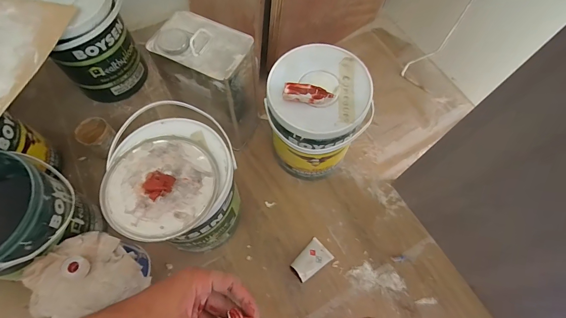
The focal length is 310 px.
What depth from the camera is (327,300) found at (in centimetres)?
56.6

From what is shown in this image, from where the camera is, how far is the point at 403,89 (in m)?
0.765

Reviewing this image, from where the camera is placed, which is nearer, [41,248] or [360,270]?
[41,248]

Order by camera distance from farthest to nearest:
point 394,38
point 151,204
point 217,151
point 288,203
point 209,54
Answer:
point 394,38, point 288,203, point 209,54, point 217,151, point 151,204

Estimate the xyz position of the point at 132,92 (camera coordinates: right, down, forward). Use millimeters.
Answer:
(-361, -160, 742)

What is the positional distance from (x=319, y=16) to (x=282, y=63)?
0.215 meters

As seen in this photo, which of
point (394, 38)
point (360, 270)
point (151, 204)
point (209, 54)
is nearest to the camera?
point (151, 204)

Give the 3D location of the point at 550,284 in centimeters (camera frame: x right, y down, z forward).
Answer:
(38.0, 17.9, 44.0)

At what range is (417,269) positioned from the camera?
0.597 metres

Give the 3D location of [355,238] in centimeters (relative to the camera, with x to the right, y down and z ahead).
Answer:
(14.5, 15.9, 61.8)

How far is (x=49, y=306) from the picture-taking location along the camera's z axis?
44.7 centimetres

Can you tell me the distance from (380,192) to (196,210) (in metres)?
0.410

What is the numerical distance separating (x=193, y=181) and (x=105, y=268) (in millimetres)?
188

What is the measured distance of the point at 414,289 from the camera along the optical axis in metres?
0.583

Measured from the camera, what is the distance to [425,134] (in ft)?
2.361

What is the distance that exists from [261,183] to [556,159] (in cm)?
49.1

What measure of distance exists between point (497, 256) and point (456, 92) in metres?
0.404

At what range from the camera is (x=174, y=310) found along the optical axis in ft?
0.929

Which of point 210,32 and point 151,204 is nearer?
point 151,204

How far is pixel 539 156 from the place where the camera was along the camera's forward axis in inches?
16.46

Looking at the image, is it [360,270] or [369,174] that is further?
[369,174]

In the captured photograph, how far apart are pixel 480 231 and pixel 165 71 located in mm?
613

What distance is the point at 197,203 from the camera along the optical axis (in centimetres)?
41.0
